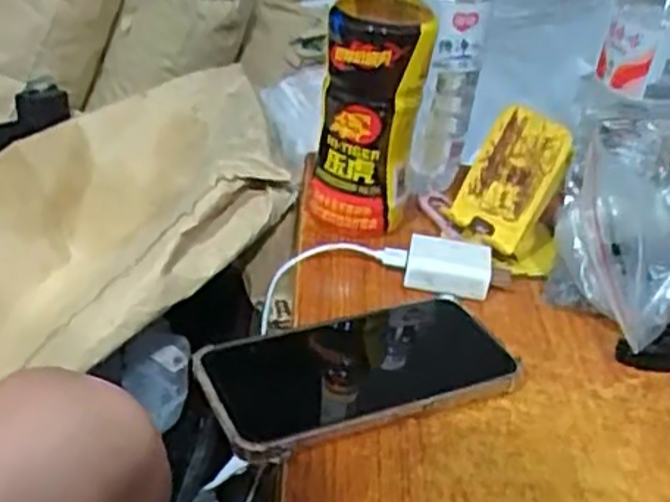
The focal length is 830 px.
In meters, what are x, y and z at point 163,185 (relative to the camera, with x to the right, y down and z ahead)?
(-0.165, -0.063, 0.803)

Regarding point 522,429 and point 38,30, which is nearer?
point 522,429

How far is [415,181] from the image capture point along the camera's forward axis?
2.129 ft

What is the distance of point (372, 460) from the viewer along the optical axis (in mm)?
409

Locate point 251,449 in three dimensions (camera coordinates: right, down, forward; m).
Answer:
(-0.040, 0.095, 0.393)

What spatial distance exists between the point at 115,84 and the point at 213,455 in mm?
875

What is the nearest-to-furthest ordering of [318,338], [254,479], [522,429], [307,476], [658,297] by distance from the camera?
[307,476] < [522,429] < [658,297] < [318,338] < [254,479]

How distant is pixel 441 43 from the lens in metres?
0.569

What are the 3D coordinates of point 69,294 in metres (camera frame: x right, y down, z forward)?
(-0.244, 0.040, 0.761)

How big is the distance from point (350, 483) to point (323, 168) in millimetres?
243

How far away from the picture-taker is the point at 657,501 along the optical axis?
40.3 centimetres

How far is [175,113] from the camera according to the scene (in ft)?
2.734

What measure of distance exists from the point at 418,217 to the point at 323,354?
135 mm

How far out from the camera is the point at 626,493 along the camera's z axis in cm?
40.7

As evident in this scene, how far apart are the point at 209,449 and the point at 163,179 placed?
0.265m

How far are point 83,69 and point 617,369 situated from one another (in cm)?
115.3

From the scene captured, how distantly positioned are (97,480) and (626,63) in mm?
430

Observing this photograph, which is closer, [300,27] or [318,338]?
[318,338]

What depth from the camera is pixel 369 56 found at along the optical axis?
1.670 feet

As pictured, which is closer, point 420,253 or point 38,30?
point 420,253

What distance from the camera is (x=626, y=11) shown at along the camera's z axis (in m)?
0.585

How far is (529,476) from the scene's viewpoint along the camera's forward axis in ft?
1.351

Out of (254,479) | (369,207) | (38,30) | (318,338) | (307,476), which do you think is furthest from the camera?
(38,30)
